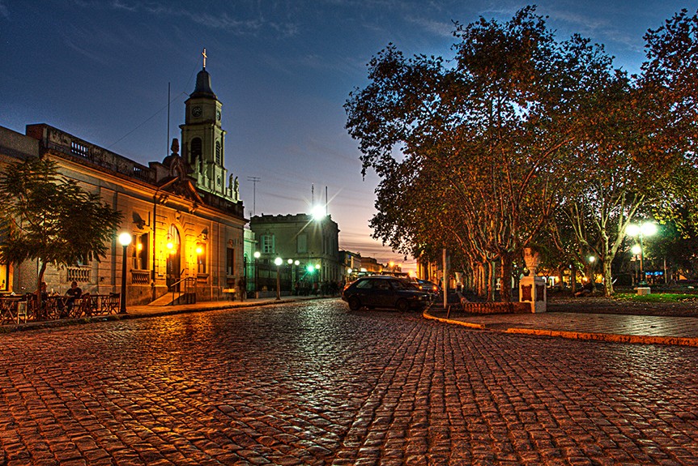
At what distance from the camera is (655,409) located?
217 inches

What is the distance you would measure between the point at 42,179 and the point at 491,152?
1523cm

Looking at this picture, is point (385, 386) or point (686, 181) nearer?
point (385, 386)

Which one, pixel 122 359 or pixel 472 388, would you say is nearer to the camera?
pixel 472 388

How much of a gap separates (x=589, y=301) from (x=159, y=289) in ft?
73.3

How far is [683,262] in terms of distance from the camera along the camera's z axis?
58382 millimetres

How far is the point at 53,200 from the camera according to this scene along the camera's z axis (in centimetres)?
1823

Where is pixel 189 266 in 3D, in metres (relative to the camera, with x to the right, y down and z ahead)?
(-9.86, 2.06, 35.23)

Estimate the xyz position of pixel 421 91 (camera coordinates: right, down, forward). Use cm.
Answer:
(263, -514, 2062)

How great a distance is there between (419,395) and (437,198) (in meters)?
24.0

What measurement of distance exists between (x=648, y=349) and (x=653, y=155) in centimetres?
965

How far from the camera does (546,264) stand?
4818cm

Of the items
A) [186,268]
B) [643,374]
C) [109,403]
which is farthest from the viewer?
[186,268]

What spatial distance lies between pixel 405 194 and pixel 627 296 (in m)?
14.3

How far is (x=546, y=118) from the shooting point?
20.3 metres

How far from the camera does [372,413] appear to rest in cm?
543

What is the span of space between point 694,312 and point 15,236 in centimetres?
2203

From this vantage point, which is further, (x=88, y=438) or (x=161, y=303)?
(x=161, y=303)

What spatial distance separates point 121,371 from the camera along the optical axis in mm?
7908

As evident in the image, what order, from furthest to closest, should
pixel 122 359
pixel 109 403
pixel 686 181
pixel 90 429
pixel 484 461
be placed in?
pixel 686 181 → pixel 122 359 → pixel 109 403 → pixel 90 429 → pixel 484 461

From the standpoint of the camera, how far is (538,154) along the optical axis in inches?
825

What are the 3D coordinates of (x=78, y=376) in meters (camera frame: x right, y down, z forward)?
(-3.58, 1.89, 7.51)

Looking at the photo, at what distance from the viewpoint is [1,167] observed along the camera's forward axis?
1954cm
